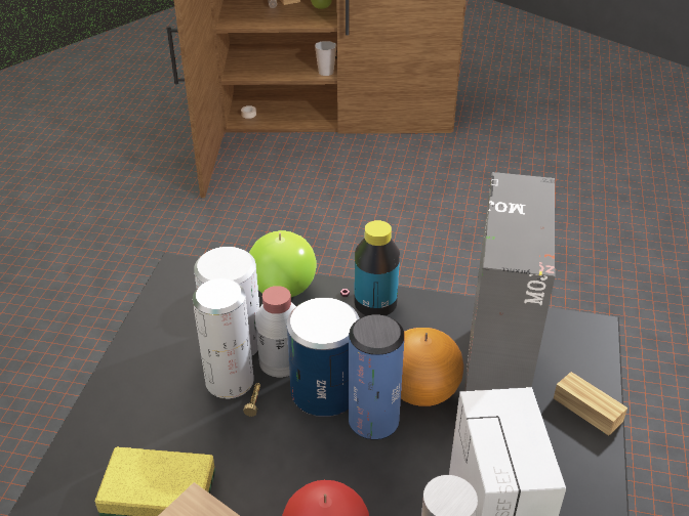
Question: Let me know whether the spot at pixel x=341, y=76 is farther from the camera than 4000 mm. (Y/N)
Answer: N

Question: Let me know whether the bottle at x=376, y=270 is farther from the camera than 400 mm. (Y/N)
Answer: Y

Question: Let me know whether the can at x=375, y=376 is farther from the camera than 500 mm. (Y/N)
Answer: Y

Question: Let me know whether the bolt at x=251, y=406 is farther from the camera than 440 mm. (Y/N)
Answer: Y

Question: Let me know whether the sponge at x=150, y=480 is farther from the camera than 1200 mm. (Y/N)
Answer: N

